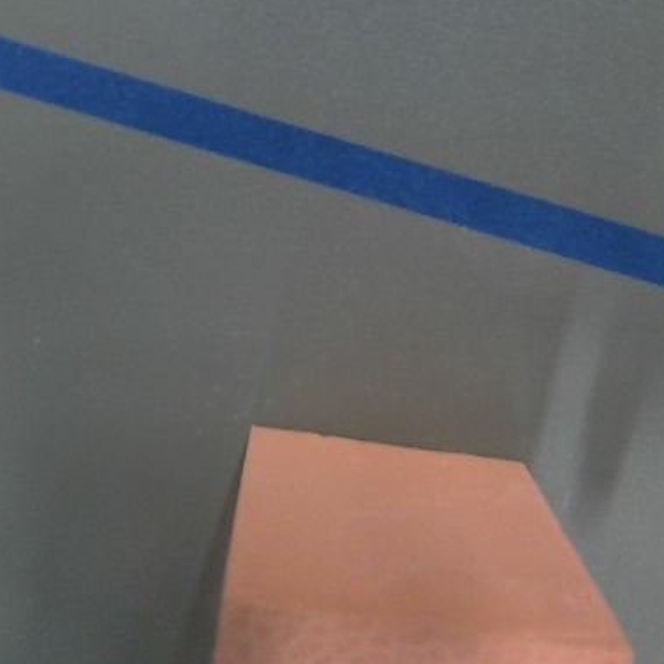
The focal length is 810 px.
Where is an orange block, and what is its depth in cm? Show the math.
Location: (383, 562)
Opposite edges: (231, 552), (575, 552)
Span in the image = 575 - 231 = 344 px
Physical span ≈ 6.1 cm
Distance from the camera = focal length · physical span / span in the image = 810 · 6.1 / 344 = 14.4 cm
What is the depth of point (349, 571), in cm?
12.8
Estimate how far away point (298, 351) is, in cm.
17.3
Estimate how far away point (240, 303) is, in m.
0.170
